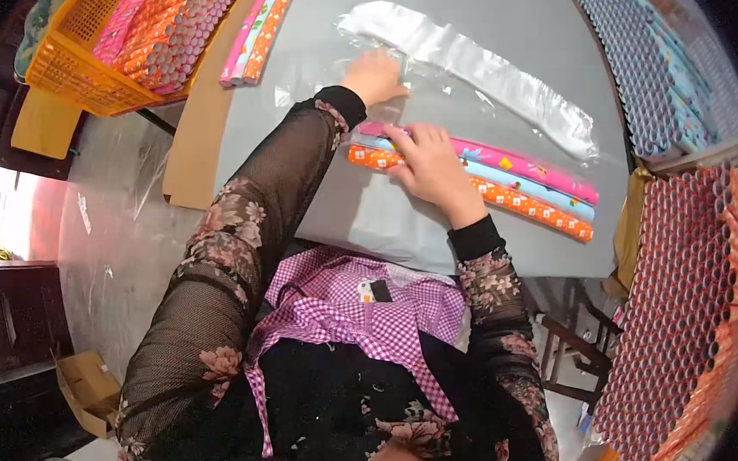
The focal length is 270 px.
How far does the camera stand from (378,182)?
0.41 meters

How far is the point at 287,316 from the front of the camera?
28.3 cm

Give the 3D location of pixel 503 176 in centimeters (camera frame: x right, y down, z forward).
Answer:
(21.2, -8.6, 37.8)

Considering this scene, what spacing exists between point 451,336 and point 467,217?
0.21 m

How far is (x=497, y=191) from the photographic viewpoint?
1.250 ft

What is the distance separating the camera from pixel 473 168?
15.02 inches

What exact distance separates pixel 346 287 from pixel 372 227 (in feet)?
0.33

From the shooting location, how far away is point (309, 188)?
0.29 m

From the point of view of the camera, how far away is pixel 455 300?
0.41 meters

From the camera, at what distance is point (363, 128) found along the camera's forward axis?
38.0 centimetres

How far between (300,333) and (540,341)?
3.272ft

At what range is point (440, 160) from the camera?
342mm

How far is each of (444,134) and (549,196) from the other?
8.26 inches

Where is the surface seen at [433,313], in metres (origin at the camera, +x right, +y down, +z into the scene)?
(0.112, 0.143, 0.437)

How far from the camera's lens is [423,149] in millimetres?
344

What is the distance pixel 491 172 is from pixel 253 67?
0.46 m

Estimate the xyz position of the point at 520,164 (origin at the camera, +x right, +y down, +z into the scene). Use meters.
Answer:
(0.246, -0.109, 0.373)
